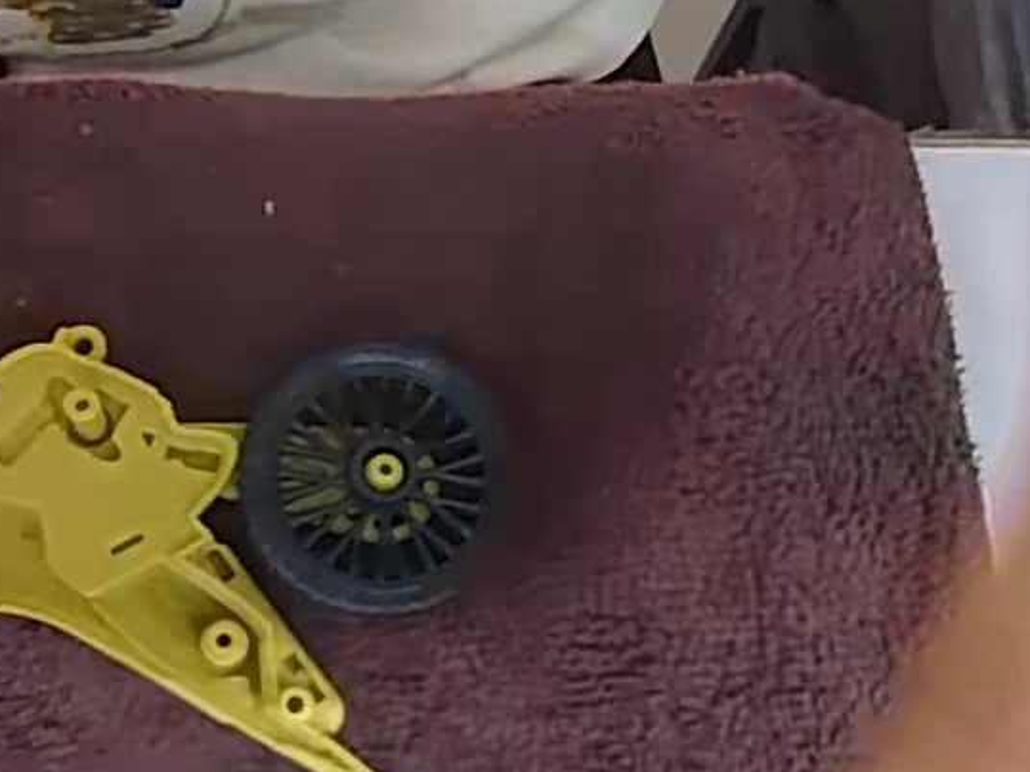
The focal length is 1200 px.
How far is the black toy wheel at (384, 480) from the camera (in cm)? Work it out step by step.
Edge pixels: (367, 343), (367, 614)
Physical size ~ 3.8 cm
Apparent size = 614 - 343 = 271 px
Distance from the camera = focal length * physical size / apparent size = 1200 * 3.8 / 271 = 16.8 cm
